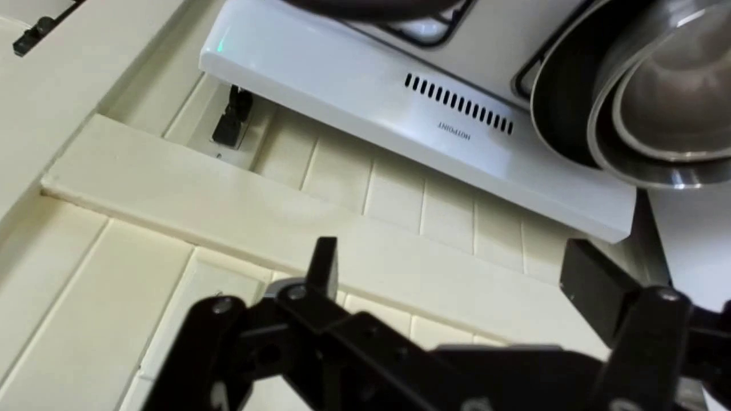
- Quick one: pixel (x=329, y=370) or the dark pan @ (x=562, y=109), which is farther out from the camera?
- the dark pan @ (x=562, y=109)
- I'd like to know the distance between the dark pan @ (x=562, y=109) and pixel (x=32, y=108). Measure in inches. A rough figure will do.
- ~22 in
- What depth would a depth sensor at the camera report for the white back panel @ (x=366, y=103), in inches? A rough figure will do.
- ~20 in
